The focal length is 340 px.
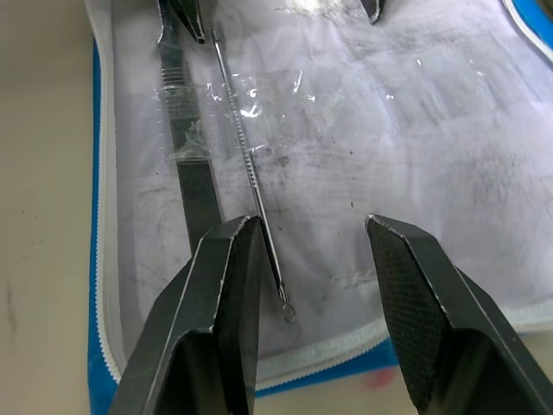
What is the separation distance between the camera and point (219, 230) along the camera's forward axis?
76mm

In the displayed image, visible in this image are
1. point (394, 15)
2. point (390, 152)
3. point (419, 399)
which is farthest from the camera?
point (394, 15)

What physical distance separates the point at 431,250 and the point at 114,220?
8.7 centimetres

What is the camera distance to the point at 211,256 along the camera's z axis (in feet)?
0.223

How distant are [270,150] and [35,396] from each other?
94 mm

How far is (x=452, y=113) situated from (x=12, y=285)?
6.05 inches

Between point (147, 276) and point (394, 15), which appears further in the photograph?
point (394, 15)

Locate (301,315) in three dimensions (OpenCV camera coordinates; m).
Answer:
(0.007, 0.031, 0.096)

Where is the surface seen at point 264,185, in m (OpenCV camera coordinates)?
(-0.004, -0.006, 0.109)

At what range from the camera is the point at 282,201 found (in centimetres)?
10.7

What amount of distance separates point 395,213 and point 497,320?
54mm

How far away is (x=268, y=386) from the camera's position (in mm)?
86

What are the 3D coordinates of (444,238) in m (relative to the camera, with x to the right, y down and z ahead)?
(0.053, 0.010, 0.107)

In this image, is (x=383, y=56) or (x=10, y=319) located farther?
(x=383, y=56)

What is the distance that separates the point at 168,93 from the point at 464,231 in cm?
11.0

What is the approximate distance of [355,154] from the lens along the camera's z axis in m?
0.116

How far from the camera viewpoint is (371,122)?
120 mm

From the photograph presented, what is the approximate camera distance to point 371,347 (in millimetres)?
93

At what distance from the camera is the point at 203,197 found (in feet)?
0.348

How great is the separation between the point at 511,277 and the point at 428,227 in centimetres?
2.9

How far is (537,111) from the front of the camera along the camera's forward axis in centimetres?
13.1

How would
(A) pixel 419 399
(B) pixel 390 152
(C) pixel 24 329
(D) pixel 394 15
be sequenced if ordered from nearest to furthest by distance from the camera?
(A) pixel 419 399, (C) pixel 24 329, (B) pixel 390 152, (D) pixel 394 15
